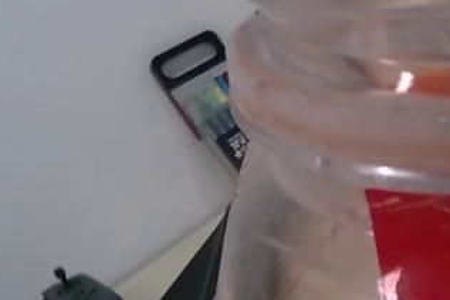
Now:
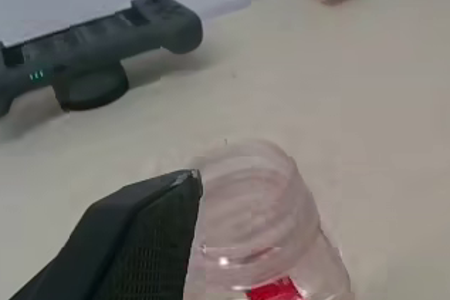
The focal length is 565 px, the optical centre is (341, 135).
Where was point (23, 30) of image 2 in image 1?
out of view
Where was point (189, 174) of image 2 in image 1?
on the gripper
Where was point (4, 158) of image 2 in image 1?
out of view
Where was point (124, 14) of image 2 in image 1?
out of view
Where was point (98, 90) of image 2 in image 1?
out of view
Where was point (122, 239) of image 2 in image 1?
on the gripper
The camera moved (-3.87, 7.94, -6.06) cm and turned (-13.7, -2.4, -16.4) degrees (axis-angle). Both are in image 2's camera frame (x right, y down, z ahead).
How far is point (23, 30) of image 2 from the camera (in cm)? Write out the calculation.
In image 1: out of view, so can't triangulate
Depth ≈ 56.6 cm
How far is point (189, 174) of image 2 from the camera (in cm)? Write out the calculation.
In image 1: it moves with the camera, so can't triangulate
Depth ≈ 10.2 cm
